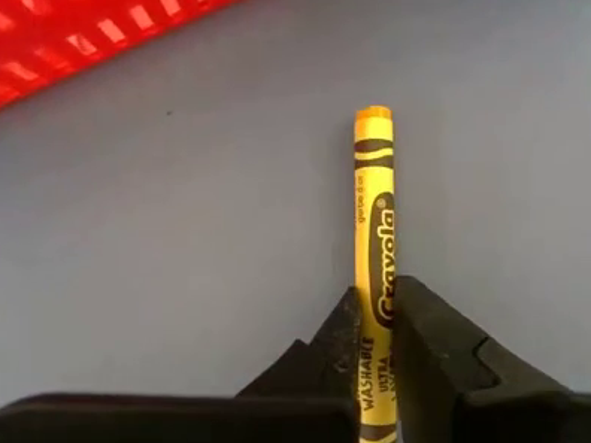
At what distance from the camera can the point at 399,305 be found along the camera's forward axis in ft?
0.289

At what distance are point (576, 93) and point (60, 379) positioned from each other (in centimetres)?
13.6

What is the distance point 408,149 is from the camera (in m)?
0.112

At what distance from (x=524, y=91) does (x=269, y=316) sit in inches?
3.13

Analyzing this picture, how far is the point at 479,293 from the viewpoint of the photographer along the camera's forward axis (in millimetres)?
106

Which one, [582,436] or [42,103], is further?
[42,103]

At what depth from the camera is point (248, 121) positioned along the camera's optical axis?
0.375ft

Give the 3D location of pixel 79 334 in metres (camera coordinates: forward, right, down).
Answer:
(0.109, -0.048, 0.025)

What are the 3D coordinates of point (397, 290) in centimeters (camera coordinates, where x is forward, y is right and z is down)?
(9.6, 2.0, 1.4)

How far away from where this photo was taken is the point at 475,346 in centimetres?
7.1

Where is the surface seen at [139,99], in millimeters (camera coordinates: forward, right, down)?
(116, -37, -29)

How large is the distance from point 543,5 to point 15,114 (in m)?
0.131

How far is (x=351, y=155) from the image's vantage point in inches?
4.41

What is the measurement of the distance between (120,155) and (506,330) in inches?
3.80

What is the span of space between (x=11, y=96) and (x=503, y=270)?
11.8 centimetres

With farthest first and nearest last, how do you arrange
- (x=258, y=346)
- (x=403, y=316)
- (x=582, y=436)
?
(x=258, y=346) > (x=403, y=316) > (x=582, y=436)

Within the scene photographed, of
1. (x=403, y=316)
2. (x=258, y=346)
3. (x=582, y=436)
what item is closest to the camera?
(x=582, y=436)

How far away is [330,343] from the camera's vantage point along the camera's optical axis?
0.073 metres

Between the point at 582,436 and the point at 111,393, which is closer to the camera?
the point at 582,436

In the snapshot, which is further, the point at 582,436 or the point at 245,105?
the point at 245,105

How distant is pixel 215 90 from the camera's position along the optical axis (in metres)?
0.116

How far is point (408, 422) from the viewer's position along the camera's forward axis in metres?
0.074

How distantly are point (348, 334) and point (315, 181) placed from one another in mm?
45
